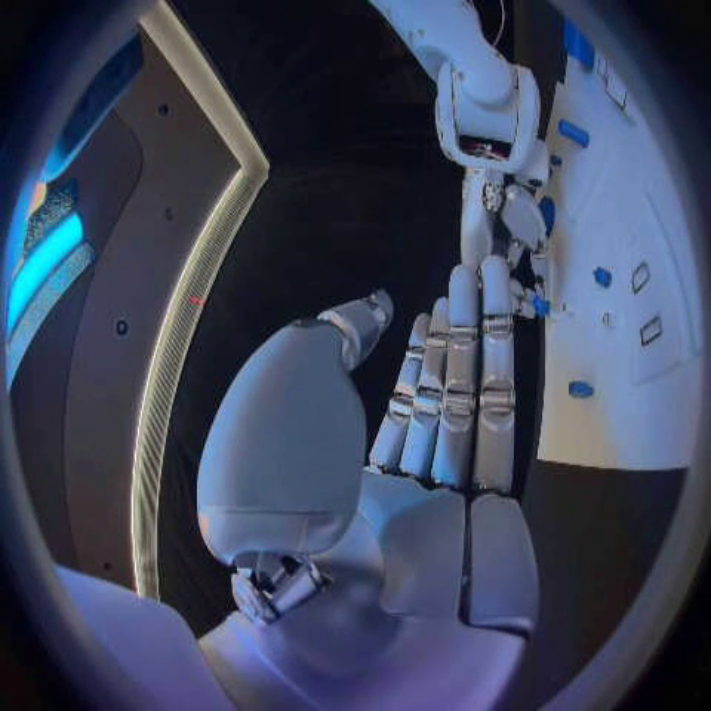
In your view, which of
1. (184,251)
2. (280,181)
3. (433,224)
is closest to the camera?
(433,224)

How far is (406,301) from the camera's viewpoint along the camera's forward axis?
597 millimetres

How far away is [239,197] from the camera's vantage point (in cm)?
101.0

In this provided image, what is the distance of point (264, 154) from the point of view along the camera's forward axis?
108.8 cm

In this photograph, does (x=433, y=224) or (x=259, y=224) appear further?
(x=259, y=224)

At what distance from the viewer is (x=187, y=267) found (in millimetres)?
823

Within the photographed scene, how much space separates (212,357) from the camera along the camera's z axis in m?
0.789

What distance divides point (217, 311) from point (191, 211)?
1.807 ft

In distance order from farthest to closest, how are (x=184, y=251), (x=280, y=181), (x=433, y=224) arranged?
(x=280, y=181) → (x=184, y=251) → (x=433, y=224)

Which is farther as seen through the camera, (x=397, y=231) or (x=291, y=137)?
(x=291, y=137)

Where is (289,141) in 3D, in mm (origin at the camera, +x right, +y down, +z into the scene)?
(-442, -1100, 977)

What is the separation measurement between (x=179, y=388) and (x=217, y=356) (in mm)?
342

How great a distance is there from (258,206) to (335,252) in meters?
0.729

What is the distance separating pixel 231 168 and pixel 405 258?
126.3cm

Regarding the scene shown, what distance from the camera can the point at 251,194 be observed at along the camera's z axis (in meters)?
1.065

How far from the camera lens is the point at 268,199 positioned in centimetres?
100.5

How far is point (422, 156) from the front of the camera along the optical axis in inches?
28.39

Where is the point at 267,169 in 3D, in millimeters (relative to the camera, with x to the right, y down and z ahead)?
(-646, -1055, 1119)

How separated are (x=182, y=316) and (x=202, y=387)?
354 millimetres

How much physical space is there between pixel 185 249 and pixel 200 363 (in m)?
0.534

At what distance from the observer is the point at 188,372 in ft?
2.696

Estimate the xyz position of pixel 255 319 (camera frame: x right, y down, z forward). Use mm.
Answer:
(-424, -119, 765)
